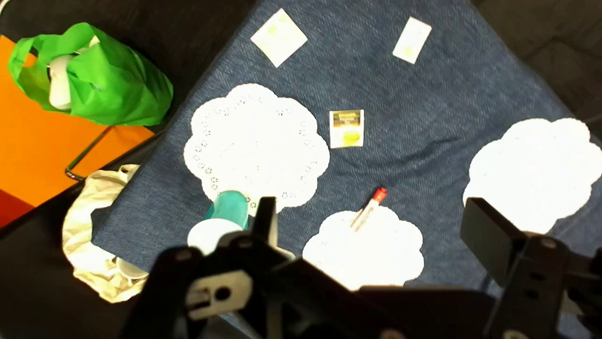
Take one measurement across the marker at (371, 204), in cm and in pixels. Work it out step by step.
True size ≈ 10.1 cm
Edge pixels: (352, 230), (384, 188)
Size in the image = √((384 - 352)² + (230 - 188)²) = 53 px
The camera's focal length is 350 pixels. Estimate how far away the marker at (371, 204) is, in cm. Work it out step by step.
Distance from the camera = focal length × true size / size in the image = 350 × 10.1 / 53 = 66.7 cm
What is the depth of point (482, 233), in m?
0.14
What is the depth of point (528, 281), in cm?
9.0
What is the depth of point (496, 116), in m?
0.59
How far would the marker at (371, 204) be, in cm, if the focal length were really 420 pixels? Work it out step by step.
Distance from the camera = focal length × true size / size in the image = 420 × 10.1 / 53 = 80.0 cm
